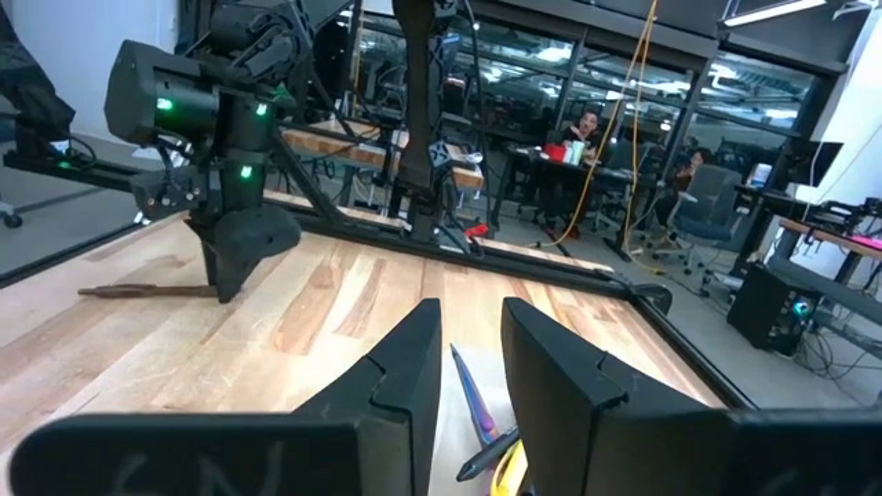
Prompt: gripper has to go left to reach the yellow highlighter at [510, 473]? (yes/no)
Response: No.

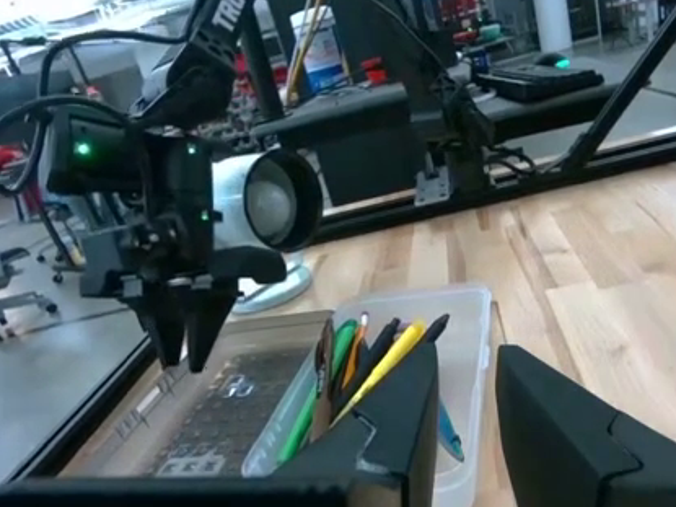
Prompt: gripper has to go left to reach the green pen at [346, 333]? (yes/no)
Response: Yes.

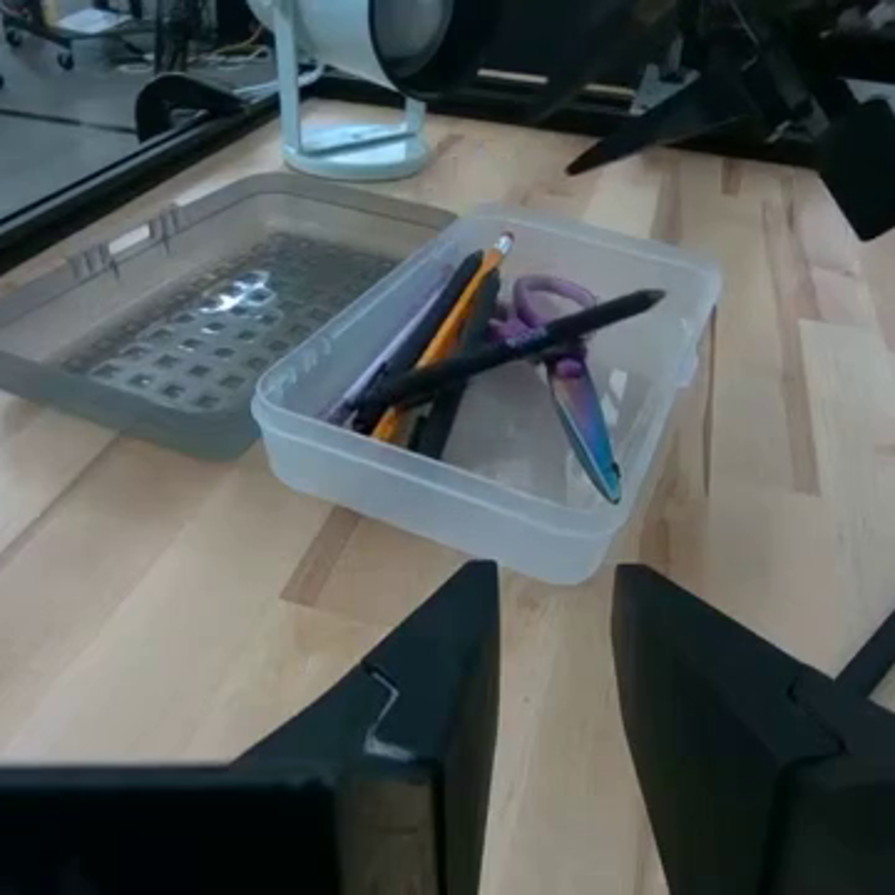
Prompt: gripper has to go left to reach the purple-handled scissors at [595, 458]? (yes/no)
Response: No.

